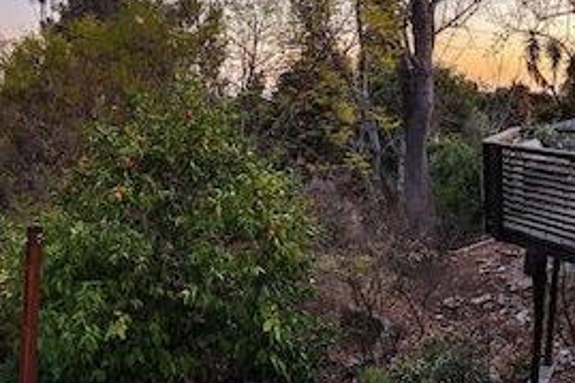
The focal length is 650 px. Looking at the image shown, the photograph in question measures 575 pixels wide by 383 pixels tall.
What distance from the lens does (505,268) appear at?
1242cm

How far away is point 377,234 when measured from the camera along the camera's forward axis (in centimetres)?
1169

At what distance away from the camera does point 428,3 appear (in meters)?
13.8

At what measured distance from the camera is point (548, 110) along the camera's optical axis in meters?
18.4

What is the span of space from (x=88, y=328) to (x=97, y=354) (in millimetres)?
605

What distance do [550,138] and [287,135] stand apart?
18.6 ft

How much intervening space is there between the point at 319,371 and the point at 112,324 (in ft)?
9.58

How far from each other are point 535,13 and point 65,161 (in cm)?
1206

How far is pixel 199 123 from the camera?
553 centimetres

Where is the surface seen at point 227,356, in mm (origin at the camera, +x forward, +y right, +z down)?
(5960, -564, 1403)

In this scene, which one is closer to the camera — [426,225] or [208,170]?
[208,170]

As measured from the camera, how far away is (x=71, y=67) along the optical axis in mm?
9825

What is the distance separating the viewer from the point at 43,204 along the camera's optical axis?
8.20m

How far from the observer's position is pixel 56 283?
4.81m

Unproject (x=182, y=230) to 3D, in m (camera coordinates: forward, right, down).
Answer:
(5.16, -0.85, 0.29)

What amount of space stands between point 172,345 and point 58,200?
1.77 metres

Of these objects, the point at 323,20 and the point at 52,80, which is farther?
the point at 323,20

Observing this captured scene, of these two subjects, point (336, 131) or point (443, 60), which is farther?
point (443, 60)

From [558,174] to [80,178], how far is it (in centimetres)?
415

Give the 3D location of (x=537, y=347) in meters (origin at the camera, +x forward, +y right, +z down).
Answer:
(6.27, 2.07, 1.27)

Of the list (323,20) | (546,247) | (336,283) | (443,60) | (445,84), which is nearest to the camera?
(546,247)

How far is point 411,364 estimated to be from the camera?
256 inches

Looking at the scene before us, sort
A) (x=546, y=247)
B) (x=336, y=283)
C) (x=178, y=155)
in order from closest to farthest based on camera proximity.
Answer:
(x=178, y=155), (x=546, y=247), (x=336, y=283)
